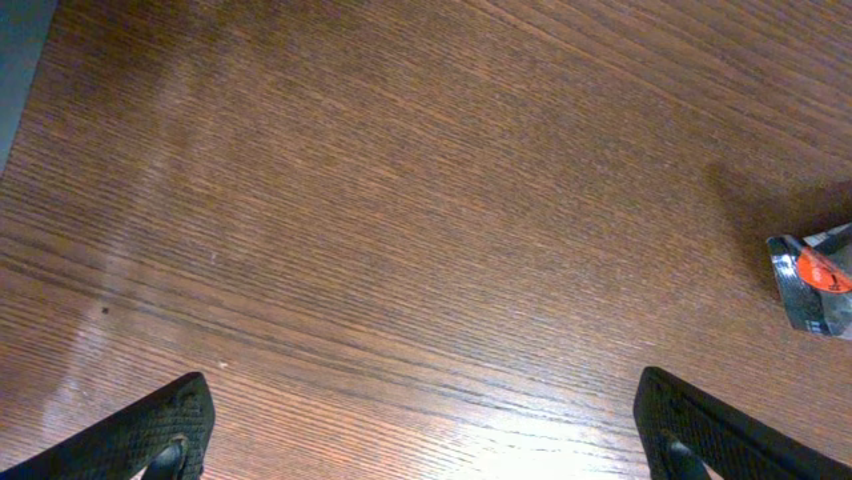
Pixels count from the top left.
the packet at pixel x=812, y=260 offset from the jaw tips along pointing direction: 89 mm
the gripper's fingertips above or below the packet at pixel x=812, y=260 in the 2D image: Below
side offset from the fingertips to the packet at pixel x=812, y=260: Right by 164 mm
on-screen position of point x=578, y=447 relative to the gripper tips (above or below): Below
